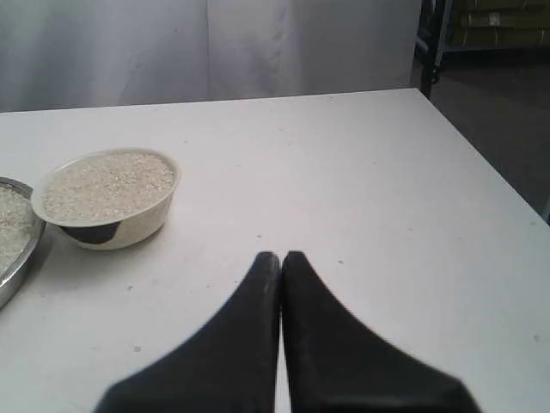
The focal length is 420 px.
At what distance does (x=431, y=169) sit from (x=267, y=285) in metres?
0.431

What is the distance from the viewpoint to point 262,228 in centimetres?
40.7

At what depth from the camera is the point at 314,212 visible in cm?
42.7

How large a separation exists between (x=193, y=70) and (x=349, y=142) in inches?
16.30

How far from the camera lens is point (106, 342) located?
0.306 meters

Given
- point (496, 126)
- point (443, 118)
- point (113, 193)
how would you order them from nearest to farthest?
point (113, 193), point (443, 118), point (496, 126)

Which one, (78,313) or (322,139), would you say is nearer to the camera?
(78,313)

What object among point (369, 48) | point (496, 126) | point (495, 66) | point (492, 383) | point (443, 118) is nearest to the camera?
point (492, 383)

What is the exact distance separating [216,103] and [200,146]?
0.138 metres

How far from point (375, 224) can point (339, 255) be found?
58 mm

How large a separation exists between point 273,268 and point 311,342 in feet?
0.130

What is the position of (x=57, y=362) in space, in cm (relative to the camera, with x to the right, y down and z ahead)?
(-14.9, 11.9, 29.3)

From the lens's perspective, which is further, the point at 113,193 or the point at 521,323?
the point at 113,193

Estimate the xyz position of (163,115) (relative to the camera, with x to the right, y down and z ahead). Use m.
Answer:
(-0.164, -0.108, 0.627)

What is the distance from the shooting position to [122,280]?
0.355 metres

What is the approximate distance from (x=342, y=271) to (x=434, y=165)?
21.2cm

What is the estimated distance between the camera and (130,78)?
81.7 centimetres

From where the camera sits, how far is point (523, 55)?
2.880 metres

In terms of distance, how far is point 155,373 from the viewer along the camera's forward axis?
0.203 ft

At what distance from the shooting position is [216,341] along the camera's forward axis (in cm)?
7.3

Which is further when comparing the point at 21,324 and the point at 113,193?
the point at 113,193

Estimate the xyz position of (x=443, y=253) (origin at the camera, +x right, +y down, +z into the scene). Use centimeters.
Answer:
(14.8, 5.6, 37.4)

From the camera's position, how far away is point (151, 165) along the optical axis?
0.415m
